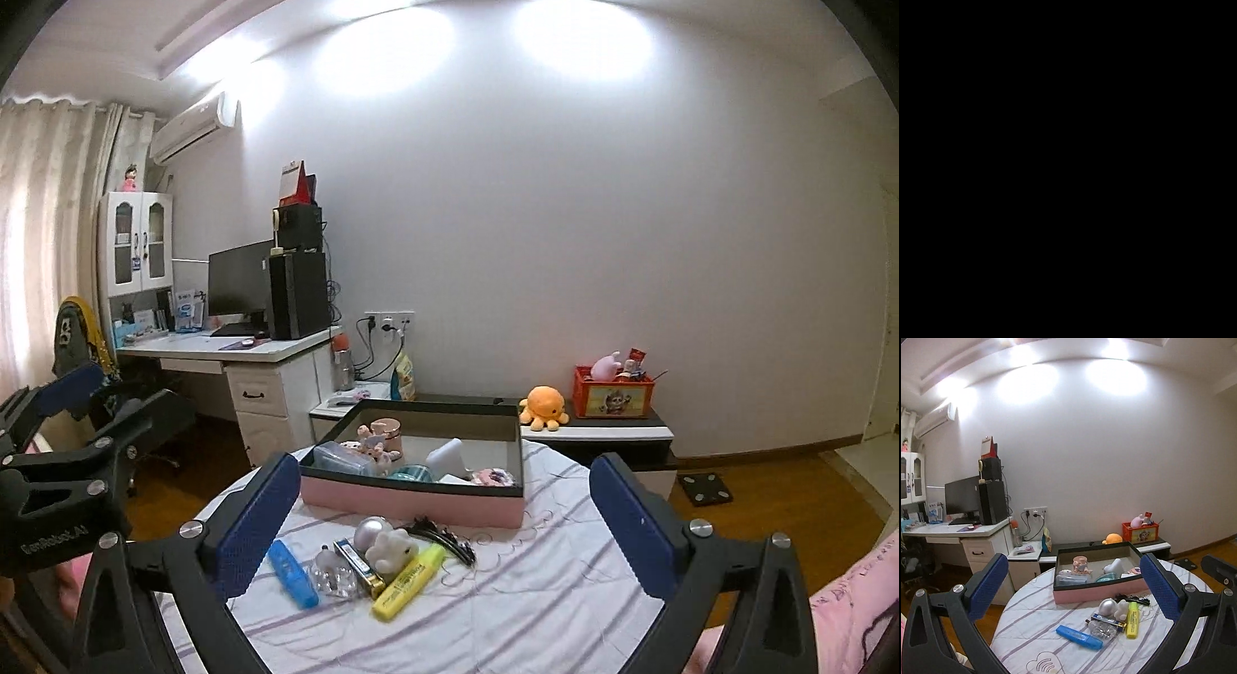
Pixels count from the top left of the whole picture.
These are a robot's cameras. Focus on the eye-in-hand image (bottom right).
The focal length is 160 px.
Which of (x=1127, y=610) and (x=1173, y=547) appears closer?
(x=1127, y=610)

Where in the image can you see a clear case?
(1071, 578)

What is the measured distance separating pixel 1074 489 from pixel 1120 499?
468 millimetres

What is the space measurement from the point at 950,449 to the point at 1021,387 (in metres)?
1.165

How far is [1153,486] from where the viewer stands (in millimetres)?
1521

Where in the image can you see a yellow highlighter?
(1133, 619)

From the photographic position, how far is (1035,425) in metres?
1.465

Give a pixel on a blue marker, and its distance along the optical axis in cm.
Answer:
(1079,636), 23.3 cm

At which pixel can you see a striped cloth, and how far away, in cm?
(1030, 612), 32.5 cm

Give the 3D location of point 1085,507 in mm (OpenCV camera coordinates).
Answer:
(163, 11, 1563)

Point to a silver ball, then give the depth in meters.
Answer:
(1108, 606), 0.289 meters

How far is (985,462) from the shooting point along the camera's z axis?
1.240 meters

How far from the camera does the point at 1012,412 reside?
4.750ft

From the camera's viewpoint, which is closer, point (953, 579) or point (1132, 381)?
point (1132, 381)

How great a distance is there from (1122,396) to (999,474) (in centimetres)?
154.4

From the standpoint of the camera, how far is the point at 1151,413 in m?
1.405

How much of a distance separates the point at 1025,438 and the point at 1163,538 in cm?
186.9

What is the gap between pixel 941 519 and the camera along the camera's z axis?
62.05 inches

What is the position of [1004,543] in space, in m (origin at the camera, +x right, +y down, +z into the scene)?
(-0.569, 0.329, 1.310)

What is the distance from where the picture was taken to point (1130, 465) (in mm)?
1498

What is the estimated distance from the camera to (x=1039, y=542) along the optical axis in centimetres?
155.0

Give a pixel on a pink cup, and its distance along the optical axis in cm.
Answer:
[1080, 561], 47.1 cm

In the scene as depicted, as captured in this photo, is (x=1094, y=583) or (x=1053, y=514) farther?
(x=1053, y=514)
